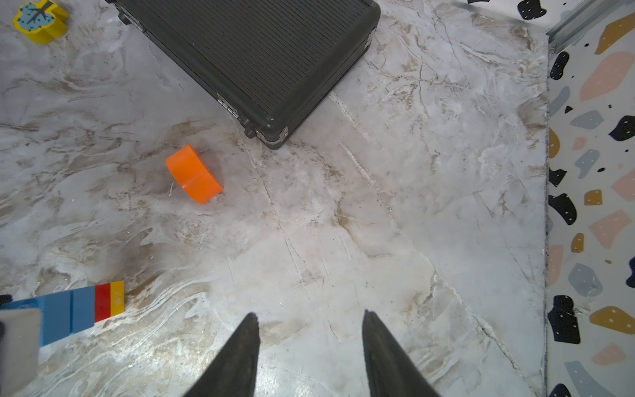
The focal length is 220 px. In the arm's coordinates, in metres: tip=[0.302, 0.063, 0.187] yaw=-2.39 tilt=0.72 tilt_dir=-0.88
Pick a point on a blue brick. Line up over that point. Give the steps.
Blue brick: pixel (82, 295)
Going straight down, the gripper lands at: (305, 283)
Error right in the picture ~ -0.188 m
Error up in the picture ~ -0.004 m
Picture right, in the arm's axes = (cos(yaw), sin(yaw)) = (cos(-2.39), sin(-2.39)) = (-0.731, -0.683)
Picture up, in the arm's axes = (-sin(yaw), cos(yaw)) = (0.683, -0.731)
Move = error right * picture right + error up * picture up = -0.188 * (-0.731, -0.683) + (-0.004) * (0.683, -0.731) = (0.135, 0.131) m
Goal = tip + move = (0.302, 0.063) + (0.135, 0.131) = (0.437, 0.194) m
Distance to move = sqrt(0.135**2 + 0.131**2) = 0.188 m
Lined up to begin with (within 0.02 m)? 0.188 >= 0.02, so no
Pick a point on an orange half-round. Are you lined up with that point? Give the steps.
Orange half-round: pixel (186, 164)
Going straight down, the gripper lands at: (305, 283)
Error right in the picture ~ -0.134 m
Error up in the picture ~ 0.119 m
Picture right, in the arm's axes = (cos(yaw), sin(yaw)) = (cos(-2.39), sin(-2.39)) = (-0.731, -0.683)
Picture up, in the arm's axes = (-sin(yaw), cos(yaw)) = (0.683, -0.731)
Move = error right * picture right + error up * picture up = -0.134 * (-0.731, -0.683) + 0.119 * (0.683, -0.731) = (0.179, 0.005) m
Goal = tip + move = (0.302, 0.063) + (0.179, 0.005) = (0.481, 0.068) m
Distance to move = sqrt(0.179**2 + 0.005**2) = 0.179 m
Lined up (within 0.02 m)? 0.179 >= 0.02, so no
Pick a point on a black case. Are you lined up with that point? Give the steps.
Black case: pixel (268, 54)
Going straight down, the gripper lands at: (305, 283)
Error right in the picture ~ -0.048 m
Error up in the picture ~ 0.233 m
Picture right, in the arm's axes = (cos(yaw), sin(yaw)) = (cos(-2.39), sin(-2.39)) = (-0.731, -0.683)
Picture up, in the arm's axes = (-sin(yaw), cos(yaw)) = (0.683, -0.731)
Move = error right * picture right + error up * picture up = -0.048 * (-0.731, -0.683) + 0.233 * (0.683, -0.731) = (0.194, -0.138) m
Goal = tip + move = (0.302, 0.063) + (0.194, -0.138) = (0.496, -0.075) m
Distance to move = sqrt(0.194**2 + (-0.138)**2) = 0.238 m
Lined up (within 0.02 m)? 0.238 >= 0.02, so no
